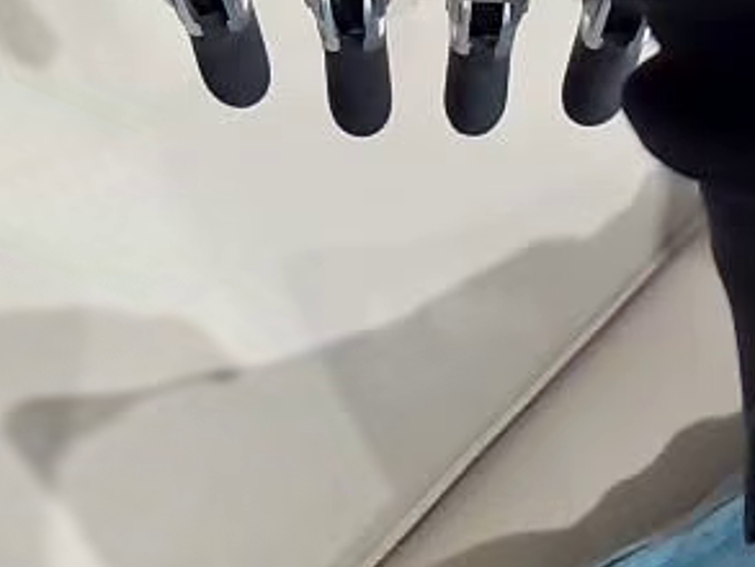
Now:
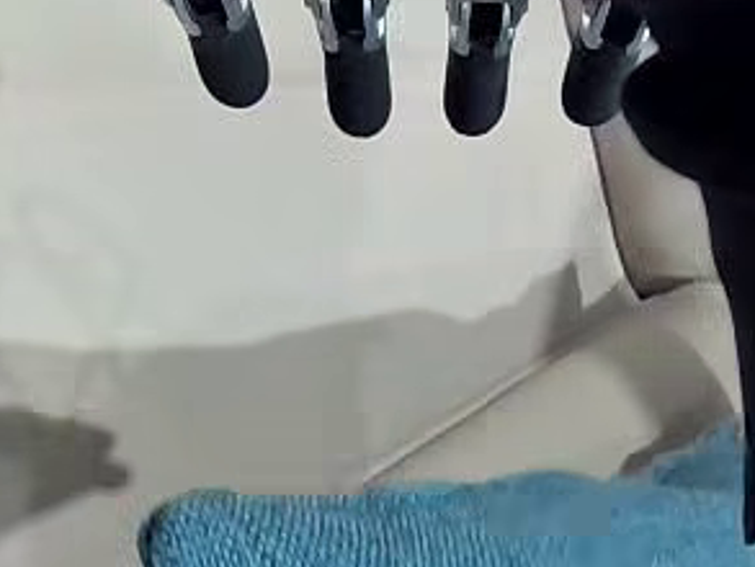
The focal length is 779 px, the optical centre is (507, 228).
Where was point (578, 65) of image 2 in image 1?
on the gripper
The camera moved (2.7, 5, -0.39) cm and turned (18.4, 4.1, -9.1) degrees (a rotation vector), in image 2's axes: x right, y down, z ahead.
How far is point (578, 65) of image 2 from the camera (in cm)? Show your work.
Match in image 1: it moves with the camera, so can't triangulate
Estimated depth ≈ 16.7 cm
